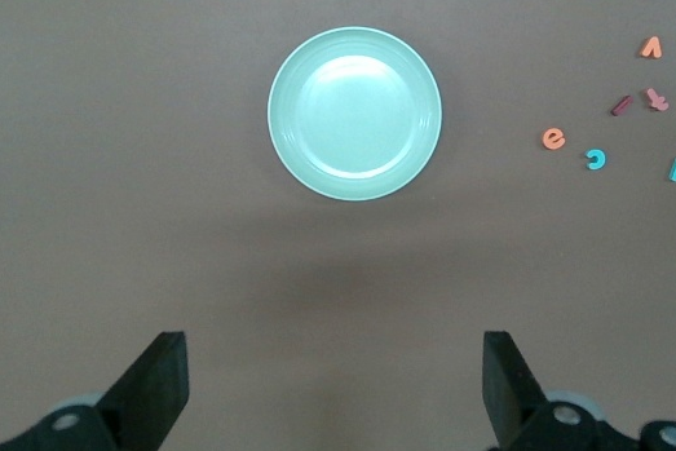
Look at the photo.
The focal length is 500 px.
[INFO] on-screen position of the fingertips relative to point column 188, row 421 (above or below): above
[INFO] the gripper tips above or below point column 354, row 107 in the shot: below
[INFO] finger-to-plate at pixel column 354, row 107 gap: 43.9 cm
